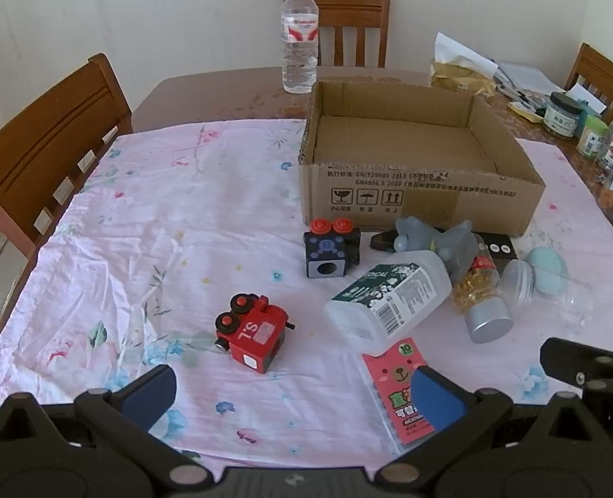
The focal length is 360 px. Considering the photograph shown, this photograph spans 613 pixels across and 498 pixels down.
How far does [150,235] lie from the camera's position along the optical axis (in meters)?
0.36

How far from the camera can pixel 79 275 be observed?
0.32 metres

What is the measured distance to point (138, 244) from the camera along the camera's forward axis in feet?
1.14

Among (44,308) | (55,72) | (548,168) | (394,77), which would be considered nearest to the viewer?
(44,308)

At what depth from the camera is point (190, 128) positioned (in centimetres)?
51.8

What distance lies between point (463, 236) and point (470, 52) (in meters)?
0.47

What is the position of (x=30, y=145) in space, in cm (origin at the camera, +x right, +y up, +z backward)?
(-42.5, 17.6, -42.4)

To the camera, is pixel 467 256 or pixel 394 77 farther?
pixel 394 77

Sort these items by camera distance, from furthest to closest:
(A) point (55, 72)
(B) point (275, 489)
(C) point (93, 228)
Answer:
(A) point (55, 72) → (C) point (93, 228) → (B) point (275, 489)

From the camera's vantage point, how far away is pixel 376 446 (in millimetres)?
217

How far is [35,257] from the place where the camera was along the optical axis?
0.35 m

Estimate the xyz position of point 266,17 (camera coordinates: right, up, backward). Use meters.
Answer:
(-0.141, 0.878, -1.147)

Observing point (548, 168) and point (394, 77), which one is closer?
point (548, 168)

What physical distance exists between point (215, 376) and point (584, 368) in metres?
0.24

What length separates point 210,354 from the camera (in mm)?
266

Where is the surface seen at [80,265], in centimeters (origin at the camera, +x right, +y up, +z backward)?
(-24.2, -1.2, -33.2)

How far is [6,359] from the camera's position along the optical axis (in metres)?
0.25

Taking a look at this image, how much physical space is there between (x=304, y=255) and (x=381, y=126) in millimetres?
267

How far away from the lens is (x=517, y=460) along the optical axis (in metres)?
0.05

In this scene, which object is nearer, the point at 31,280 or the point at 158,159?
the point at 31,280

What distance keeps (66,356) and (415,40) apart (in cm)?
146.7

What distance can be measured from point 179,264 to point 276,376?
149mm

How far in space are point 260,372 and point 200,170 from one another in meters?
0.28
